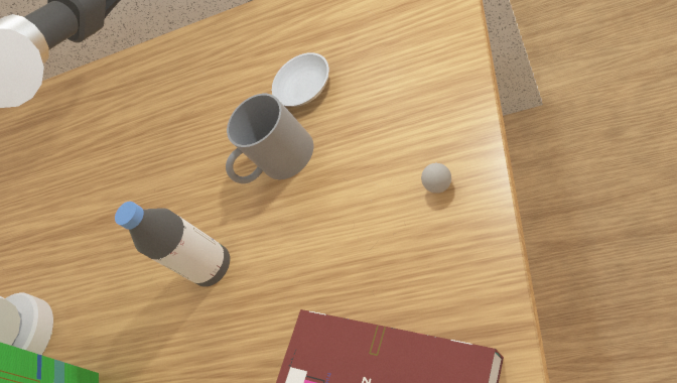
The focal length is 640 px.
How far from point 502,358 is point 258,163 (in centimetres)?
40.9

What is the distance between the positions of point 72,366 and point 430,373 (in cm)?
48.1

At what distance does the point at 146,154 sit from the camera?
1047mm

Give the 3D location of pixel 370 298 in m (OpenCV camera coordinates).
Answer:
(0.037, 0.125, 0.741)

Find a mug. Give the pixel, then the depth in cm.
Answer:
(276, 147), 83.2 cm

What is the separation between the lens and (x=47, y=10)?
2.804 feet

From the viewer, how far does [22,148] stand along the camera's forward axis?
1216 millimetres

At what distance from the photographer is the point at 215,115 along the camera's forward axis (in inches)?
40.06

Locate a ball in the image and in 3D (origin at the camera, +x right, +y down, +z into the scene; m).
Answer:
(436, 177), at (0.115, -0.016, 0.737)

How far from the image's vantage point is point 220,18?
1.135 m

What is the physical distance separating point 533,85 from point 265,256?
1019 mm

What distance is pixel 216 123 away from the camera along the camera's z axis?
1.007 meters

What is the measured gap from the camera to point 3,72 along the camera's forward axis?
760 millimetres

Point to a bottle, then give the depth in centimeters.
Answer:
(174,243), 77.5 centimeters

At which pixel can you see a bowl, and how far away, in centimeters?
(300,80), 96.2 centimeters

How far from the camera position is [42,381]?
781 mm

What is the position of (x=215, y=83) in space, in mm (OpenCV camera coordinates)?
(-203, -178, 1056)
